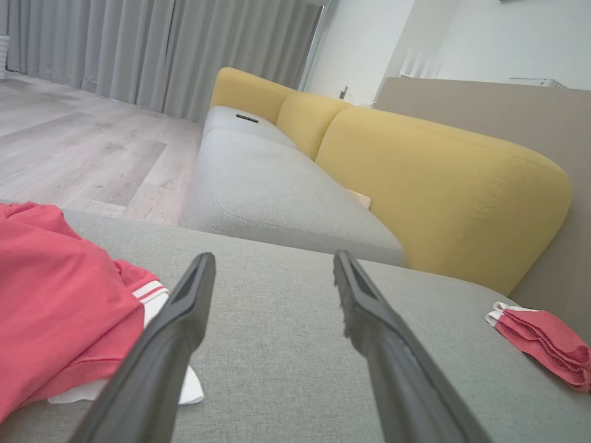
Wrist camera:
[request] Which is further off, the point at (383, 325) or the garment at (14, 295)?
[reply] Looks like the garment at (14, 295).
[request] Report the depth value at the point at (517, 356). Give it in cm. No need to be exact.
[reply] Roughly 43 centimetres from the viewpoint.
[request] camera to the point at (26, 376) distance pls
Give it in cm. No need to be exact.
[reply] Looks like 15 centimetres.
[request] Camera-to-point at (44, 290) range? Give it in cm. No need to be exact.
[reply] It's roughly 19 centimetres from the lens.
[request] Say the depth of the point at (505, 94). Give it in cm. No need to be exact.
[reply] 112 centimetres.
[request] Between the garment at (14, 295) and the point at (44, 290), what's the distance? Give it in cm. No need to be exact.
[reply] Looks like 2 centimetres.
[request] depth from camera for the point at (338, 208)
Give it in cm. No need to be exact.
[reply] Its depth is about 86 centimetres.
